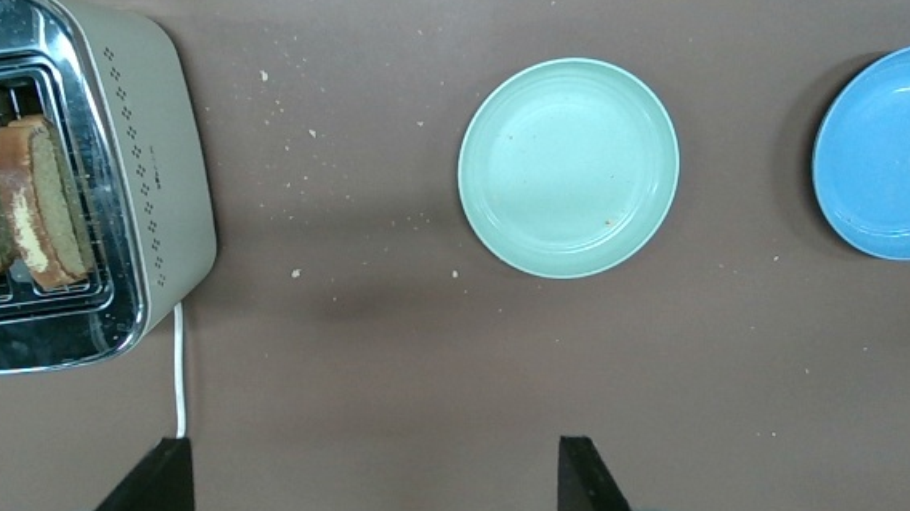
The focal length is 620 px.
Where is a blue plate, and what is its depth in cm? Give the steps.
Position in the image: (869, 151)
Edge pixels: (868, 68), (868, 252)
Apparent span = 252 − 68 = 184 px
True span ≈ 17.0 cm
Depth = focal length × true span ÷ apparent span = 620 × 17.0 ÷ 184 = 57.3 cm
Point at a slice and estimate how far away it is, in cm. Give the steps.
Position in the image: (36, 188)
Edge pixels: (15, 122), (66, 284)
Apparent span = √((66 − 15)² + (284 − 122)²) = 170 px
True span ≈ 10.0 cm
Depth = focal length × true span ÷ apparent span = 620 × 10.0 ÷ 170 = 36.5 cm
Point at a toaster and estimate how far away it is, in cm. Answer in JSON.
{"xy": [0, 52], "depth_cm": 37.1}
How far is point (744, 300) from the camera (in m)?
0.608
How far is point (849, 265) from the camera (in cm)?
60.1
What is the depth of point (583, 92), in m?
0.553
